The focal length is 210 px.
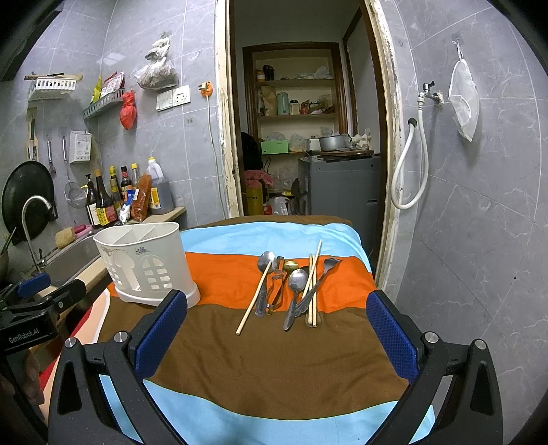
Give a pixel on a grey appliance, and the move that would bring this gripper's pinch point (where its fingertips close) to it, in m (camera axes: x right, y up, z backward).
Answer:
(339, 192), offset (0.380, 0.267, -1.066)

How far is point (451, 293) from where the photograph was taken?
0.547 meters

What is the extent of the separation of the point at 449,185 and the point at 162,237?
85.7 cm

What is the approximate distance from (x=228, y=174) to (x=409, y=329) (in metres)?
0.866

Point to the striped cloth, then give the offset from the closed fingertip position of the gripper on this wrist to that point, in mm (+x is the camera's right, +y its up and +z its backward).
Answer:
[274,346], offset (-2, -105, -102)

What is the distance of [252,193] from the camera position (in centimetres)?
175.5

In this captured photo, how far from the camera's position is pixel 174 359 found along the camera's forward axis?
0.676 feet

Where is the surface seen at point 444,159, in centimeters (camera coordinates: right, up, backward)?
(62.8, 26.8, -55.7)

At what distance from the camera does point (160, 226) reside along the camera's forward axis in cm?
31.0

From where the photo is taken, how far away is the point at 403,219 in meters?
0.844

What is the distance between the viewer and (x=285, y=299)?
0.318 meters

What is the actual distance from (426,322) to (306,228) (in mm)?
739

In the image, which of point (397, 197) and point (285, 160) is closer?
point (397, 197)

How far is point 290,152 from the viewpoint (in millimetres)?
1918

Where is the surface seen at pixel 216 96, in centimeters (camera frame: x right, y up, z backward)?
(-23.9, 55.1, -71.2)

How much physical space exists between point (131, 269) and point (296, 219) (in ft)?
1.429

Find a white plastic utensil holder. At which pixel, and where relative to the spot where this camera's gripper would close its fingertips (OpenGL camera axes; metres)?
[144, 265], offset (-0.196, -0.015, -0.138)

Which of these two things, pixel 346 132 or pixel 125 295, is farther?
pixel 346 132

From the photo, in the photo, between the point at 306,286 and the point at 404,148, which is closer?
the point at 306,286

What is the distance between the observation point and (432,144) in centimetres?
61.5
